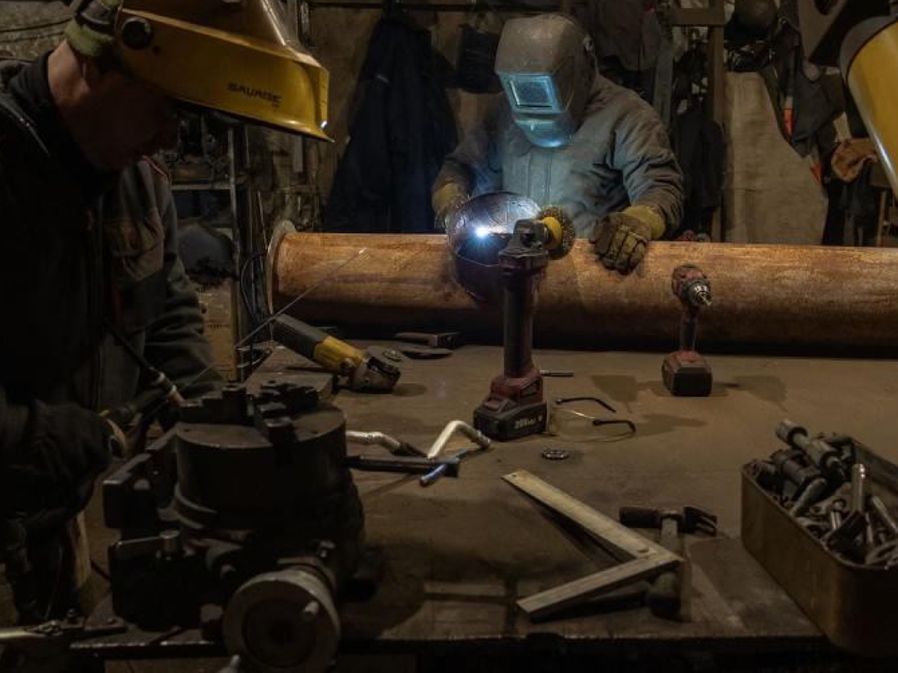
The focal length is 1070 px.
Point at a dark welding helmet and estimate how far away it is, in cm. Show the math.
Position in the image: (546, 75)
Edges: (540, 15), (552, 146)
Span in the image = √((552 − 540)² + (146 − 15)²) = 132 px
Physical span ≈ 36.0 cm
Depth = focal length × physical span / span in the image = 1070 × 36.0 / 132 = 291.8 cm
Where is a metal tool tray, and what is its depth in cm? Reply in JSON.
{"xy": [863, 587], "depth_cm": 113.1}
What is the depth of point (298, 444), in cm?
116.6
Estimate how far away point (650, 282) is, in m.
2.345
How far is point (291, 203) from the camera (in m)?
4.041
